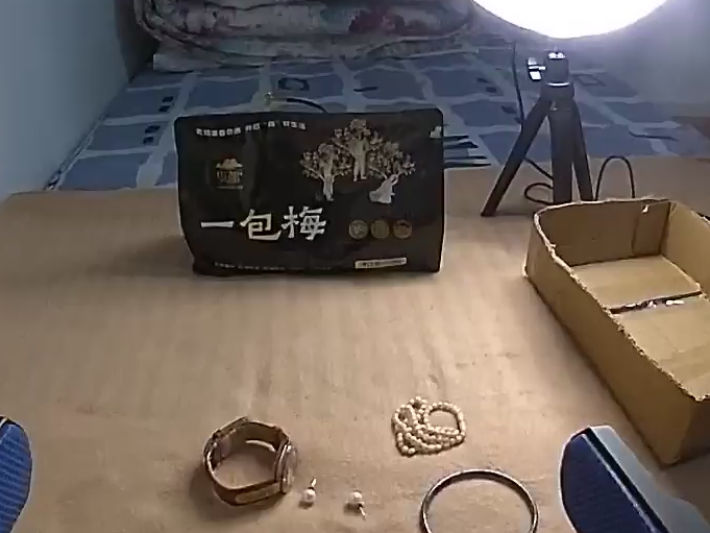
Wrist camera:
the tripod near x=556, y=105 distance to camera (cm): 55
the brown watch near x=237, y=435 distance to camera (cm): 41
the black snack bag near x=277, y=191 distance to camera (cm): 57
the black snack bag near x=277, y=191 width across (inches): 6
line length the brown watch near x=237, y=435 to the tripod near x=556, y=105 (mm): 402
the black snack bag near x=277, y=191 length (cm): 23
